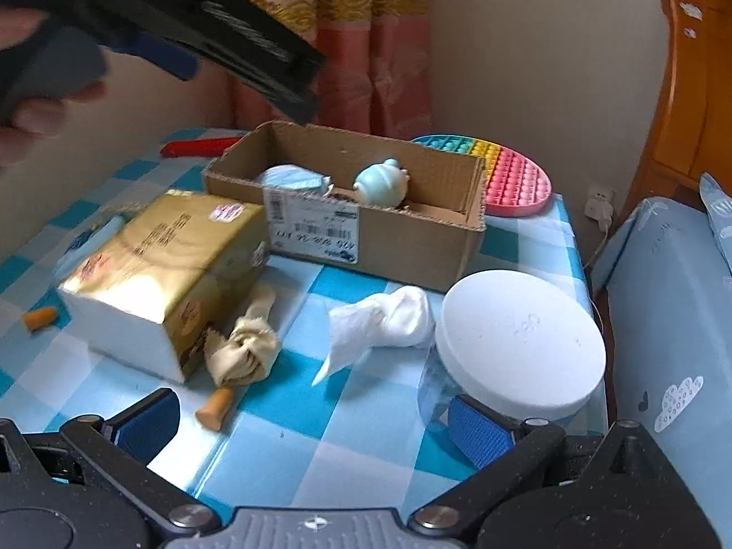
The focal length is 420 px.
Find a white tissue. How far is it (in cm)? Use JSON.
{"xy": [384, 319], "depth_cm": 26.4}
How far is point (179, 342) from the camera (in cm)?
23.6
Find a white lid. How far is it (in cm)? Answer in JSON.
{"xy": [521, 347], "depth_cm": 18.9}
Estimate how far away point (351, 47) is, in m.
0.590
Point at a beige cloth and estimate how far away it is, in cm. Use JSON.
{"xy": [244, 358], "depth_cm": 24.3}
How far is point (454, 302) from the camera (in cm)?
21.6
